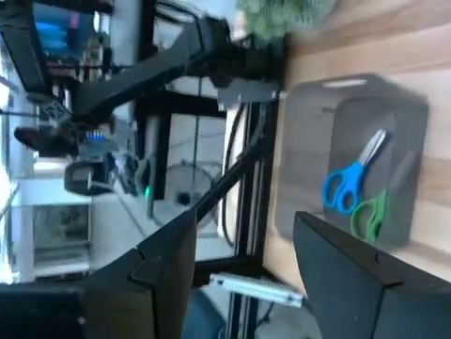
What's the along-axis gap between the gripper tips and the grey bin @ <405, 113>? Tell me briefly. Roughly 0.243 meters ahead of the tips.
If you want to line up with the grey bin @ <405, 113>, is it a left or a right move? Tell me briefly. Right, as far as I can tell.
